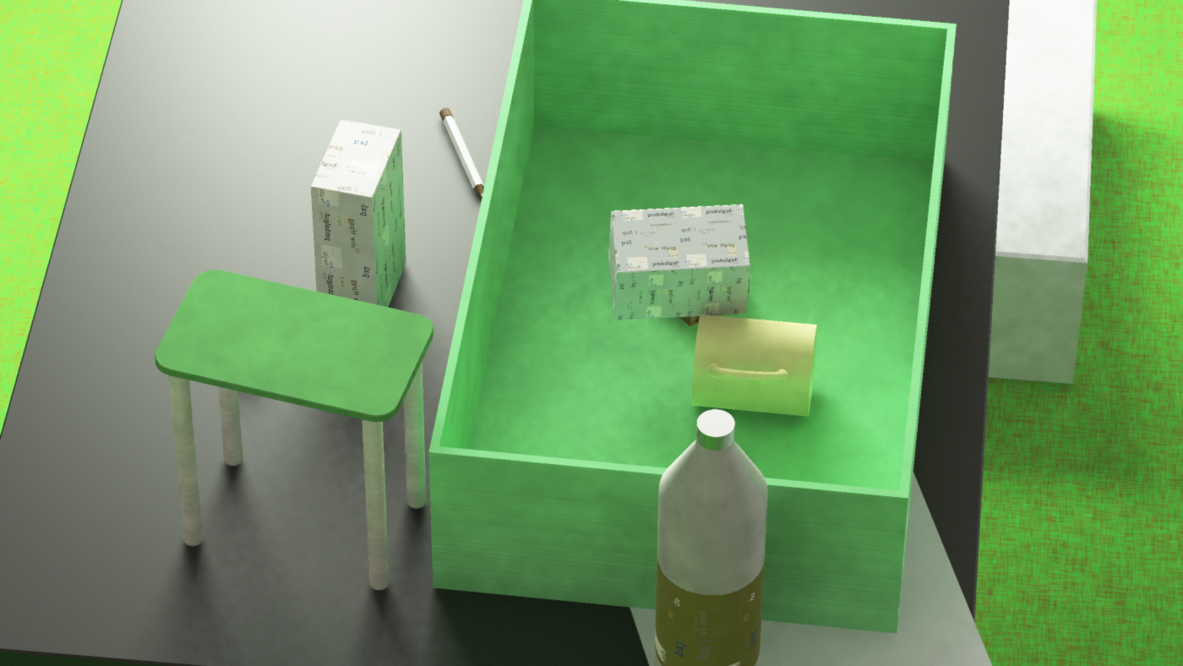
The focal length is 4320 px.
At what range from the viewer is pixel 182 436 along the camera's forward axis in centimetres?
365.5

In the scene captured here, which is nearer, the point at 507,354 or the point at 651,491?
the point at 651,491

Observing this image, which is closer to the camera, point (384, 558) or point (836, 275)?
point (384, 558)

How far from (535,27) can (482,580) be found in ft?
1.981

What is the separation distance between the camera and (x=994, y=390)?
518.3 cm

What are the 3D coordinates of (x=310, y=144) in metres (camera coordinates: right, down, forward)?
(-0.268, -0.180, 4.117)

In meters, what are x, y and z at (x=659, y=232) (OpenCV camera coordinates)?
(0.060, -0.089, 3.814)

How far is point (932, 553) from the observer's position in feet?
12.305

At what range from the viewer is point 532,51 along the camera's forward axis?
405.5 centimetres

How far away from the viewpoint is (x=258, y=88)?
4.172m

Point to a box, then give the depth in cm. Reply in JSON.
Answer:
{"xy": [678, 262], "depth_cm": 379.8}

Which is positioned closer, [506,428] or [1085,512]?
[506,428]

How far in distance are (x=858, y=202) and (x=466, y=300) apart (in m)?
0.499

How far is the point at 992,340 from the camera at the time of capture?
16.889 feet

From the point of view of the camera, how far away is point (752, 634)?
11.714 ft

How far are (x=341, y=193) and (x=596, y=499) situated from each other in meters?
0.405

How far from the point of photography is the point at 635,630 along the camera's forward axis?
3686mm

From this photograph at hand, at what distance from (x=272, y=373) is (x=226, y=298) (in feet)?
0.325

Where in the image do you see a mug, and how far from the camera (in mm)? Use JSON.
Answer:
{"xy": [754, 365], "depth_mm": 3809}
